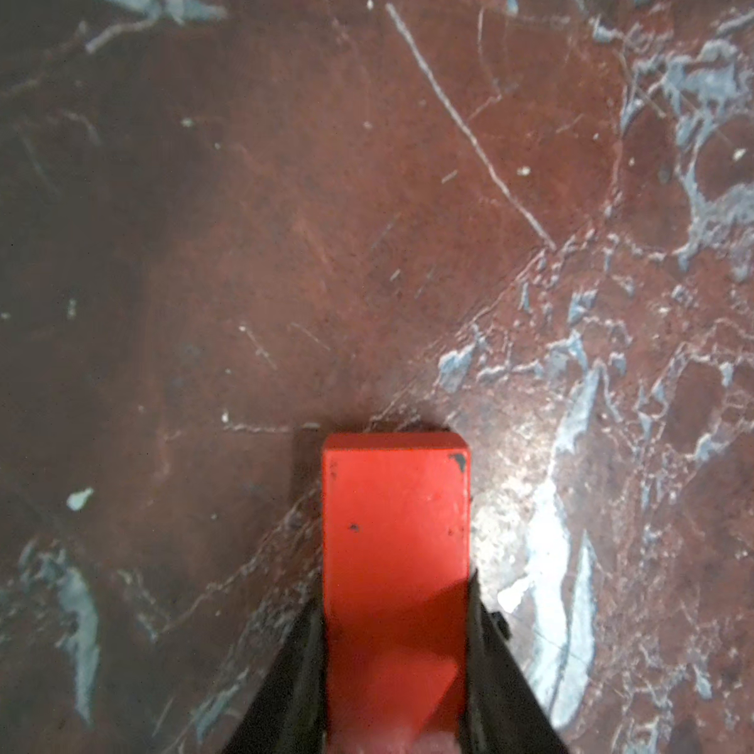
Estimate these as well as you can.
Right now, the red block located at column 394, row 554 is 2.2 centimeters from the gripper tips.
